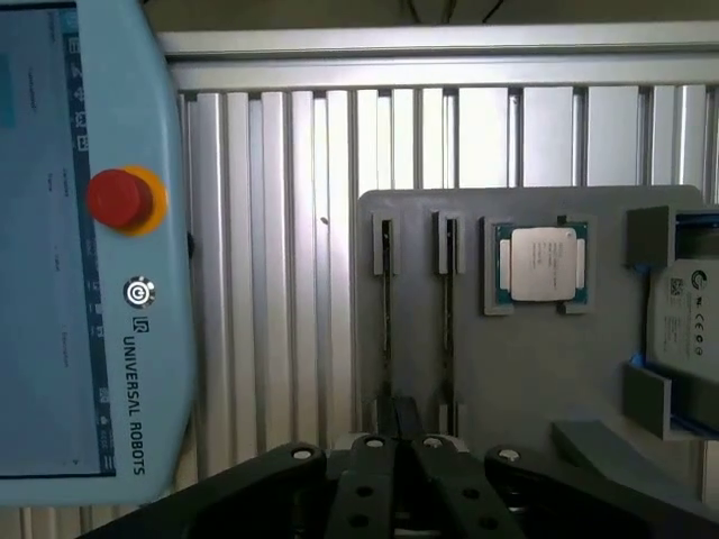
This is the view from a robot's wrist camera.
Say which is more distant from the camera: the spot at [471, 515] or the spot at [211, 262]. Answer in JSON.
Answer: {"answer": "spot at [211, 262]"}
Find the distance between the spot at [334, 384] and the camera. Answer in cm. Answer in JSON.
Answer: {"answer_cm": 28.2}
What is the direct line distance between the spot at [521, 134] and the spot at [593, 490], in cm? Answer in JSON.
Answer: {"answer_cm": 23.3}
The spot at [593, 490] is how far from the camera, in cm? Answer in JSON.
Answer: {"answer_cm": 8.6}
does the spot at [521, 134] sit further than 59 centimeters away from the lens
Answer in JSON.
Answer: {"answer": false}
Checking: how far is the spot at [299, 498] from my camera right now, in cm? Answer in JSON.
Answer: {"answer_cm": 9.7}
